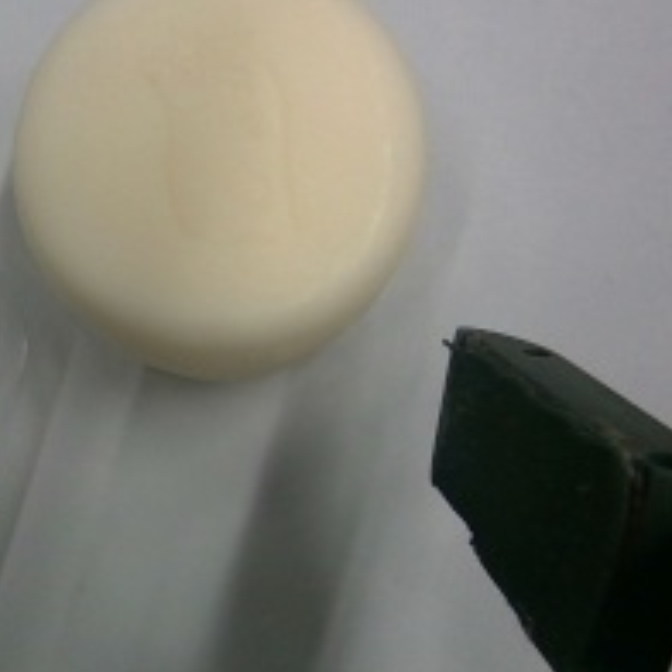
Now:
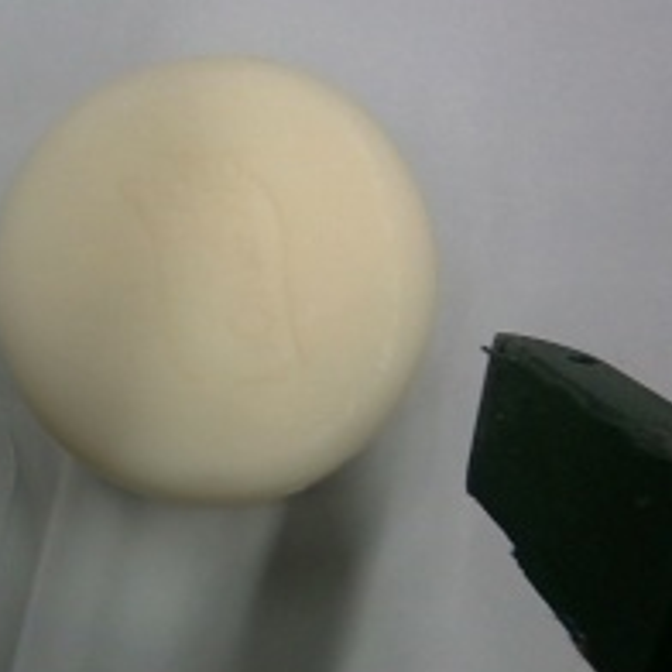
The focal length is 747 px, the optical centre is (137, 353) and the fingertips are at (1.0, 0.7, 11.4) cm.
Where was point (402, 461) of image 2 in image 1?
[395, 350]
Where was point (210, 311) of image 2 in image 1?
[215, 174]
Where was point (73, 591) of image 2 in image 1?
[75, 470]
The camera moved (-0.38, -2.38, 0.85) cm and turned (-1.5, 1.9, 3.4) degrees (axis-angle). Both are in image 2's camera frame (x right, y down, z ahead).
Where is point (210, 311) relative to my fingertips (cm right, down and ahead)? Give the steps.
Match in image 1: (215, 174)
Lens distortion: small
Without the rotation = (215, 174) rotated by (1.5, -1.9, -3.4) degrees = (179, 150)
Parallax in y = 150 − 311 = -161 px
Pixels from centre = 150 − 353 = -203 px
Depth = (focal length × move down − pixels from centre × move ahead) / parallax = (747 × (-2.38) − (-203) × 0.85) / (-161) = (-1777.86 − (-172.55)) / (-161) = -1605.31 / (-161) = 10.0 cm
Right of the camera = (x − centre x) × depth / focal length = (210 − 137) × 10.0 / 747 = 1.0 cm
Down from the camera = (y − centre y) × depth / focal length = (311 − 353) × 10.0 / 747 = -0.6 cm
From the fingertips = (right, down, depth) − fingertips = (1.0, -0.6, 10.0) − (1.0, 0.7, 11.4) = (0.0, -1.3, -1.4) cm
Between the fingers? maybe
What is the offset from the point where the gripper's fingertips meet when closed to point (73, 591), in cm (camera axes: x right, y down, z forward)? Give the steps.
Match in image 1: (75, 470)
Lens distortion: small
Without the rotation = (75, 470) rotated by (1.5, -1.9, -3.4) degrees = (57, 455)
Parallax in y = 455 − 591 = -136 px
Pixels from centre = 455 − 353 = 102 px
Depth = (focal length × move down − pixels from centre × move ahead) / parallax = (747 × (-2.38) − 102 × 0.85) / (-136) = (-1777.86 − 86.7) / (-136) = -1864.56 / (-136) = 13.7 cm
Right of the camera = (x − centre x) × depth / focal length = (73 − 137) × 13.7 / 747 = -1.2 cm
Down from the camera = (y − centre y) × depth / focal length = (591 − 353) × 13.7 / 747 = 4.4 cm
From the fingertips = (right, down, depth) − fingertips = (-1.2, 4.4, 13.7) − (1.0, 0.7, 11.4) = (-2.2, 3.7, 2.3) cm
Between the fingers? no
